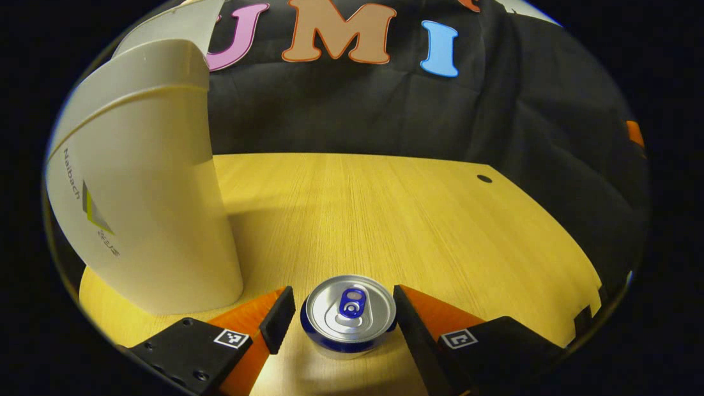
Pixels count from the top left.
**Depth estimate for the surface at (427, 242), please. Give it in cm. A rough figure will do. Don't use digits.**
Thirty centimetres.

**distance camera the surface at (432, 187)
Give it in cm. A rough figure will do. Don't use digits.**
Forty-seven centimetres.

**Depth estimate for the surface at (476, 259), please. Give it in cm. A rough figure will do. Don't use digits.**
Twenty-seven centimetres.

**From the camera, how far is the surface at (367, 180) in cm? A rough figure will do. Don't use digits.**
Forty-seven centimetres.

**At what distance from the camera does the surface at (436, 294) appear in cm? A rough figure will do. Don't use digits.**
Twenty-two centimetres.

